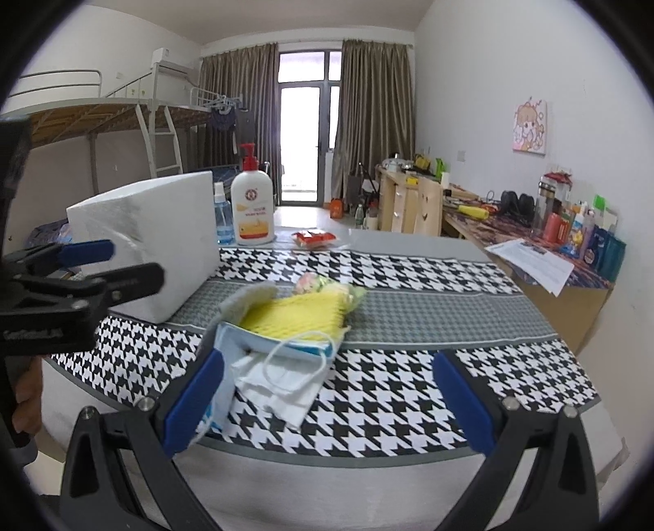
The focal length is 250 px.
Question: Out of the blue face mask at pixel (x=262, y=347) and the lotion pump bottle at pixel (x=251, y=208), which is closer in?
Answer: The blue face mask.

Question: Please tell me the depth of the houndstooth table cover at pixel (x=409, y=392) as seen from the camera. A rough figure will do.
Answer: Approx. 197 mm.

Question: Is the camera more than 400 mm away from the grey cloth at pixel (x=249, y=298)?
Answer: Nope.

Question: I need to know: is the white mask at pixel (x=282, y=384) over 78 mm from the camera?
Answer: Yep.

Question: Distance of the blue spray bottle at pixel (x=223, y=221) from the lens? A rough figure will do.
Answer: Approx. 467 mm.

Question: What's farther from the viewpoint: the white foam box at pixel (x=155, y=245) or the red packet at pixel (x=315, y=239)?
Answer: The red packet.

